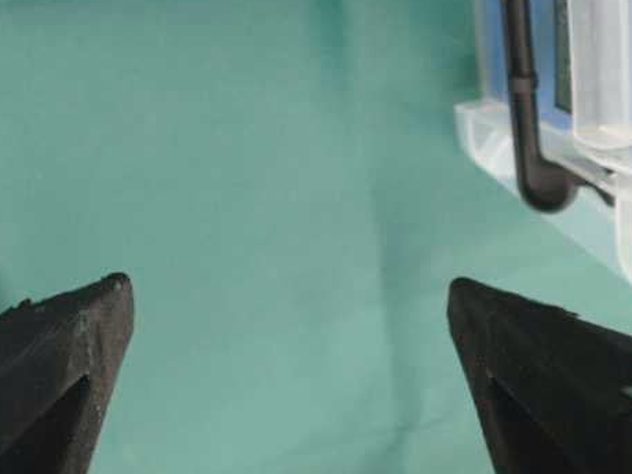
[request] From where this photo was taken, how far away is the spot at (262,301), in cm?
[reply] Approximately 42.0 cm.
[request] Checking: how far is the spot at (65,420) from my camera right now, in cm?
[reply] Approximately 13.8 cm.
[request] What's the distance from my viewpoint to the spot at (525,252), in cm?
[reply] Approximately 44.4 cm.
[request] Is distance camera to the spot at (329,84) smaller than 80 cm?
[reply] Yes.
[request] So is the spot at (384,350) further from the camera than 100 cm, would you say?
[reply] No.
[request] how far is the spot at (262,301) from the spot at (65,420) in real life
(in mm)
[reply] Approximately 282 mm.
